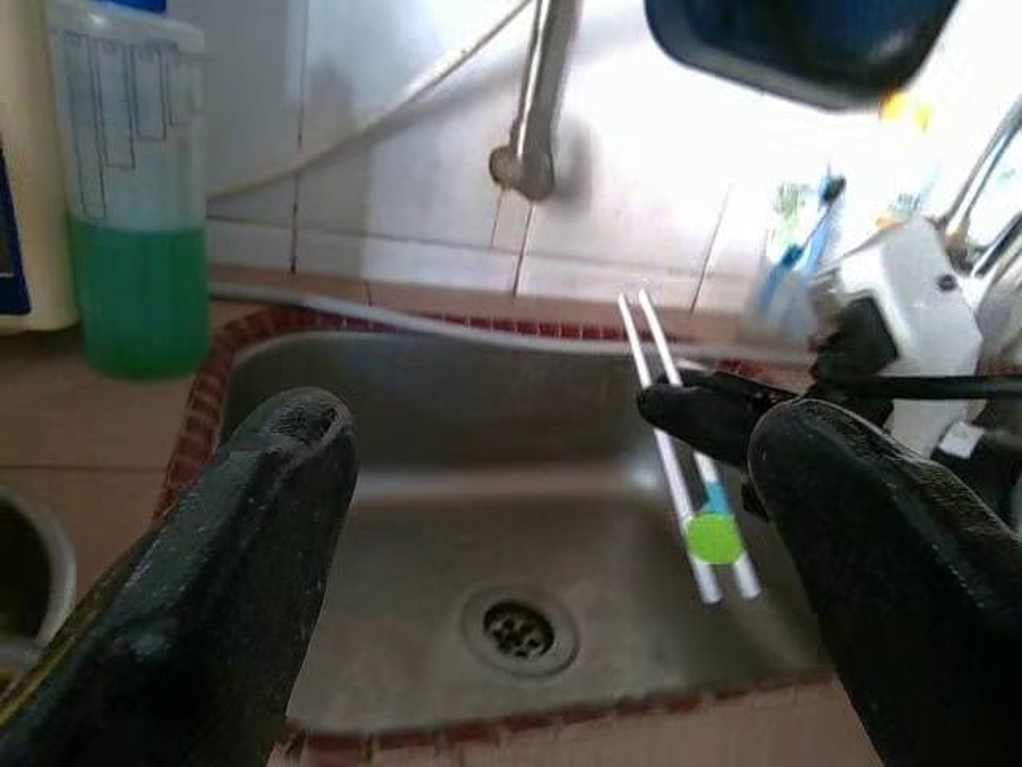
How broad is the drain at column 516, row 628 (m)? I'd put it at 0.082 m.
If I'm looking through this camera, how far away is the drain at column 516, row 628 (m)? Maybe 0.450 m.
